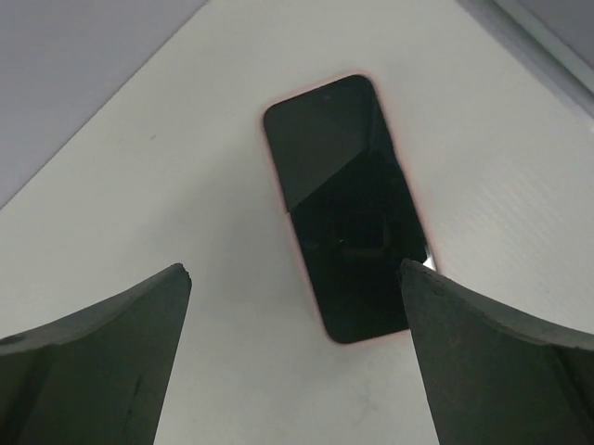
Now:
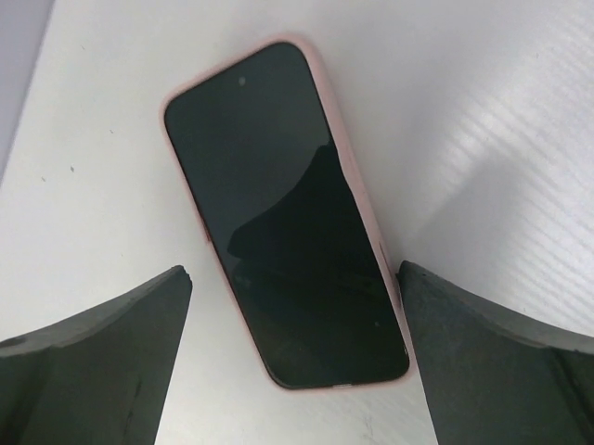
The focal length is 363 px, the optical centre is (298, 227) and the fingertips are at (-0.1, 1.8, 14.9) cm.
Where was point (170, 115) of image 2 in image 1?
[269, 115]
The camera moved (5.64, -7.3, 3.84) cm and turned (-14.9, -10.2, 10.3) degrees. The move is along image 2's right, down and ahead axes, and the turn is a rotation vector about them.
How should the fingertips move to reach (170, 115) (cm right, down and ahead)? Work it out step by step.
Match in image 1: (269, 115)
Lens distortion: small
With the camera's turn undone = (269, 115) rotated by (14.9, 10.2, -10.3) degrees = (303, 3)
Parallax in x = 303 - 170 = 133 px
Pixels from centre = 303 - 298 = 5 px
Depth = (focal length * move right - pixels from centre * move ahead) / parallax = (363 * 5.64 - 5 * 3.84) / 133 = (2047.32 - 19.2) / 133 = 2028.12 / 133 = 15.2 cm
Right of the camera = (x - centre x) * depth / focal length = (170 - 298) * 15.2 / 363 = -5.4 cm
Down from the camera = (y - centre y) * depth / focal length = (115 - 227) * 15.2 / 363 = -4.7 cm
From the fingertips = (right, down, depth) - fingertips = (-5.4, -4.7, 15.2) - (-0.1, 1.8, 14.9) = (-5.3, -6.5, 0.3) cm
Between the fingers? no
